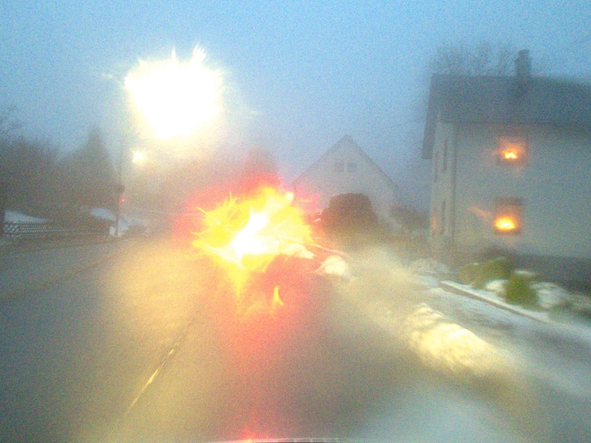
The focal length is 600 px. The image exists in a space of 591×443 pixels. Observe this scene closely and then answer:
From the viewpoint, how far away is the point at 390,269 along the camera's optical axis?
18.2 meters

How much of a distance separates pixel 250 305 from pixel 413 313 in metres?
3.22

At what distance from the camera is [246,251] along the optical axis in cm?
1996

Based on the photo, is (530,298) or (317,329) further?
(530,298)

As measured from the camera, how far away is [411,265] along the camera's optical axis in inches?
693

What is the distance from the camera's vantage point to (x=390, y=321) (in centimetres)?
892

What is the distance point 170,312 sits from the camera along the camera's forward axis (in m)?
9.67

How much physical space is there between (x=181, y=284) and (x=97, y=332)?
242 inches

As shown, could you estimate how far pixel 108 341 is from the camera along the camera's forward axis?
7.36m

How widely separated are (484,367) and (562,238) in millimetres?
20350

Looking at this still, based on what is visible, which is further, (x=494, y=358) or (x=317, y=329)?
(x=317, y=329)

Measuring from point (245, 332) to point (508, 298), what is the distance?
5185mm

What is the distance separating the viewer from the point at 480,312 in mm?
10239

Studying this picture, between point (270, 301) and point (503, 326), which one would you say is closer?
point (503, 326)

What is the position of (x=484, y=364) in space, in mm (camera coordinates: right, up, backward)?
(1825, -1321, -5765)

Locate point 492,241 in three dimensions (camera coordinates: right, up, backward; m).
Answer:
(8.06, -0.78, -24.36)

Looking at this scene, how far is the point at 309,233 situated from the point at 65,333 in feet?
89.1

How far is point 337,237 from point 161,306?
17197 millimetres

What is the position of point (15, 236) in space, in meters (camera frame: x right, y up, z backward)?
(-11.01, -0.57, -23.41)

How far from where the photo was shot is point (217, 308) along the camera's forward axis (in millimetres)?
10150

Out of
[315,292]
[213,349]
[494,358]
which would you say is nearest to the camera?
[494,358]

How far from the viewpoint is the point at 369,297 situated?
36.7 feet

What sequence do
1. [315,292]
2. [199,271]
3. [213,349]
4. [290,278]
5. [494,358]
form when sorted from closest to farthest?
[494,358] → [213,349] → [315,292] → [290,278] → [199,271]
